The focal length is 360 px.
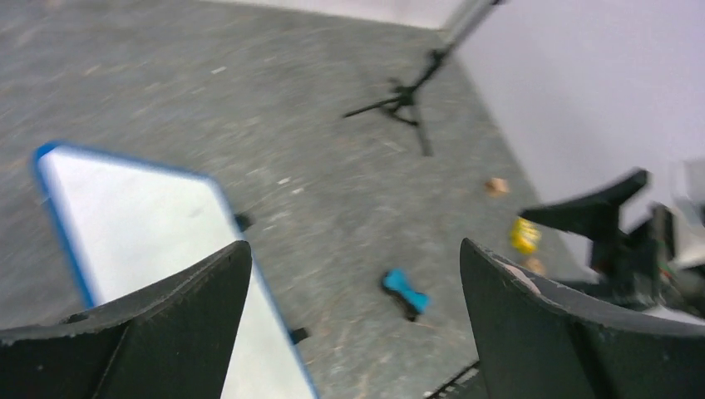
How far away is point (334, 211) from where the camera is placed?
1.771ft

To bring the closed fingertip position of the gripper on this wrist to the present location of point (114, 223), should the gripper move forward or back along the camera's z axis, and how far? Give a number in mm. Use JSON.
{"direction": "forward", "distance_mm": 122}

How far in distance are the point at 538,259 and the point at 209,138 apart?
2.148 ft

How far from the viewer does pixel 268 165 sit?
1.697 feet

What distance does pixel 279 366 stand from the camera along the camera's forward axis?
36.7 centimetres

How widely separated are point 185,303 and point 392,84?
0.711 meters

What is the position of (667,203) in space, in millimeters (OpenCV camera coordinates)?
(590, 5, 679)

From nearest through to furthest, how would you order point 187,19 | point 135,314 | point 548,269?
point 135,314 < point 187,19 < point 548,269

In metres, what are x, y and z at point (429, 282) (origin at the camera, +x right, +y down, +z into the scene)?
(0.114, 0.130, 0.573)

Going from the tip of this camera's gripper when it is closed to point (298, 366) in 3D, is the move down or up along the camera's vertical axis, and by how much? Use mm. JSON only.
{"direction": "down", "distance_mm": 166}

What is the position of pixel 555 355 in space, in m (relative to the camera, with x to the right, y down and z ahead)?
(0.041, 0.032, 0.073)

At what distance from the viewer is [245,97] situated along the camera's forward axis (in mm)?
547

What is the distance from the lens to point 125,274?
0.833 feet

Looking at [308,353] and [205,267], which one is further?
[308,353]

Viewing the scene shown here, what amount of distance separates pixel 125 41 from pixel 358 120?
0.365 m

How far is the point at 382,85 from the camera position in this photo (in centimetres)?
72.3

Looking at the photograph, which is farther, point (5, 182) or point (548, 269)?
point (548, 269)

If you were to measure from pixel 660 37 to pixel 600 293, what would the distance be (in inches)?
24.40

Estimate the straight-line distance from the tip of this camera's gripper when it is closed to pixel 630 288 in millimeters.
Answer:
250

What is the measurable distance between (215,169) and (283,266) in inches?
6.16

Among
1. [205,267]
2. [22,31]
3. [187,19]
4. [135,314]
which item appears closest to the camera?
[135,314]

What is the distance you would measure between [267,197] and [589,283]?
384 mm

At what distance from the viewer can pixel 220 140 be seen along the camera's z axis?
19.54 inches

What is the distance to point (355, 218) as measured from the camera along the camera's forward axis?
0.554 m

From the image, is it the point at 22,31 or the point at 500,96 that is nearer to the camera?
the point at 22,31

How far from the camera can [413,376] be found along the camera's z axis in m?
0.491

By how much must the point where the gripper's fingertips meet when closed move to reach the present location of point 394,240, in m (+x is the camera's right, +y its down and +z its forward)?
(0.060, 0.045, 0.425)
